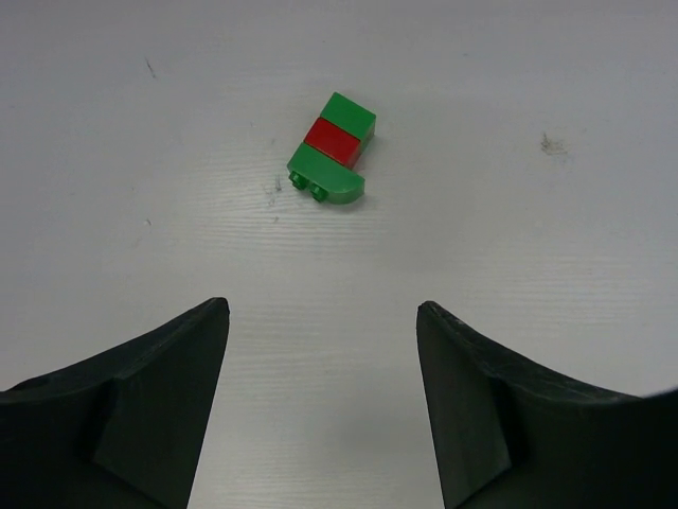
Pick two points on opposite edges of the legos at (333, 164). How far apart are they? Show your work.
True span ≈ 6.3 cm
Edges: (314, 196), (367, 110)
Apparent span = √((367 − 314)² + (196 − 110)²) = 101 px
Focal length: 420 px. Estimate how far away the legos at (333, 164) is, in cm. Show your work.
Depth = focal length × true span / apparent span = 420 × 6.3 / 101 = 26.2 cm
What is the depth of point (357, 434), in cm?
27.5
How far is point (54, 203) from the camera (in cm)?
29.6
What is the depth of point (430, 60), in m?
0.293
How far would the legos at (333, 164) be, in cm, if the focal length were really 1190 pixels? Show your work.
Depth = focal length × true span / apparent span = 1190 × 6.3 / 101 = 74.2 cm
